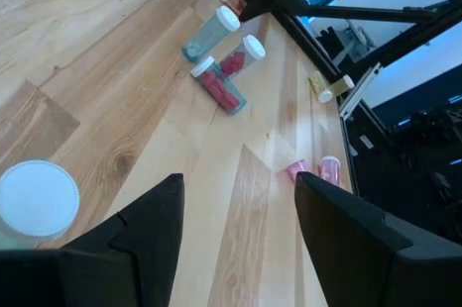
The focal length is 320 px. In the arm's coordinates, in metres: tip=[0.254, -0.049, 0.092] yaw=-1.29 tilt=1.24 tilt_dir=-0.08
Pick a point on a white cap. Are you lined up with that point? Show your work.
White cap: pixel (228, 18)
Where the gripper would land, going straight down: (86, 266)
Offset right in the image: about 0.047 m
Offset up in the image: about 0.227 m
Image right, in the arm's axes = (cos(yaw), sin(yaw)) = (cos(-1.29), sin(-1.29)) = (0.277, -0.961)
Image up, in the arm's axes = (-sin(yaw), cos(yaw)) = (0.961, 0.277)
Move = offset right * image right + offset up * image up = 0.047 * (0.277, -0.961) + 0.227 * (0.961, 0.277) = (0.231, 0.018) m
Goal = tip + move = (0.254, -0.049) + (0.231, 0.018) = (0.485, -0.031) m
Distance to move = sqrt(0.231^2 + 0.018^2) = 0.232 m
Lined up (within 0.02 m)? 0.232 >= 0.02, so no
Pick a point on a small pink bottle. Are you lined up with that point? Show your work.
Small pink bottle: pixel (329, 162)
Where the gripper would land, going straight down: (86, 266)
Offset right in the image: about 0.287 m
Offset up in the image: about 0.201 m
Image right, in the arm's axes = (cos(yaw), sin(yaw)) = (cos(-1.29), sin(-1.29)) = (0.277, -0.961)
Image up, in the arm's axes = (-sin(yaw), cos(yaw)) = (0.961, 0.277)
Move = offset right * image right + offset up * image up = 0.287 * (0.277, -0.961) + 0.201 * (0.961, 0.277) = (0.273, -0.220) m
Goal = tip + move = (0.254, -0.049) + (0.273, -0.220) = (0.527, -0.269) m
Distance to move = sqrt(0.273^2 + (-0.220)^2) = 0.351 m
Lined up (within 0.02 m)? 0.351 >= 0.02, so no
